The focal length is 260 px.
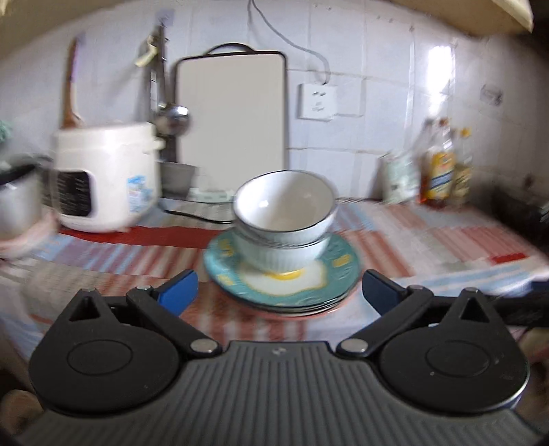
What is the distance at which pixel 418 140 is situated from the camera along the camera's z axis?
0.647 m

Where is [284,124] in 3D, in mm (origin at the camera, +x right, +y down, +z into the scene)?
(19, -210, 588)

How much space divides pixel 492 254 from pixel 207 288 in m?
0.565

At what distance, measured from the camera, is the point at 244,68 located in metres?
0.542

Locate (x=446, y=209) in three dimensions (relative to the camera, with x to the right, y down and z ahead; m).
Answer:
(0.509, -0.007, 0.645)

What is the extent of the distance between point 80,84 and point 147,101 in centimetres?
26.3

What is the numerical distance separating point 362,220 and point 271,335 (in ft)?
1.197

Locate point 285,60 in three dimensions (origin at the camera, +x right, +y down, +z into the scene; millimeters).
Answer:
(21, -365, 544)

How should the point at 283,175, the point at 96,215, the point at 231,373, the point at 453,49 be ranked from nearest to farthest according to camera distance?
the point at 231,373 < the point at 283,175 < the point at 96,215 < the point at 453,49

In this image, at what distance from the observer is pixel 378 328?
6.6 centimetres

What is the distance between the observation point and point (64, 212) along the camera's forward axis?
14.63 inches

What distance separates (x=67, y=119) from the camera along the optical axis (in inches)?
20.86

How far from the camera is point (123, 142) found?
39.7cm

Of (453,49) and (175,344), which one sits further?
(453,49)

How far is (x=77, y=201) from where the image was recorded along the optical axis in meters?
0.367

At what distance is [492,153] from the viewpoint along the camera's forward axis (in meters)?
0.662

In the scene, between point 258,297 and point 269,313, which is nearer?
point 269,313

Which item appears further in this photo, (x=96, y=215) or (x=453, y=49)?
(x=453, y=49)

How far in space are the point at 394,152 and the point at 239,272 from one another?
0.567m

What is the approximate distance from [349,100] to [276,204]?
43.0cm

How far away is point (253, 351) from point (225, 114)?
1.943ft

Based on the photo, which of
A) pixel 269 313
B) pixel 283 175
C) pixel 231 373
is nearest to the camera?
pixel 231 373

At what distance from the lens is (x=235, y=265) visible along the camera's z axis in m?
0.327
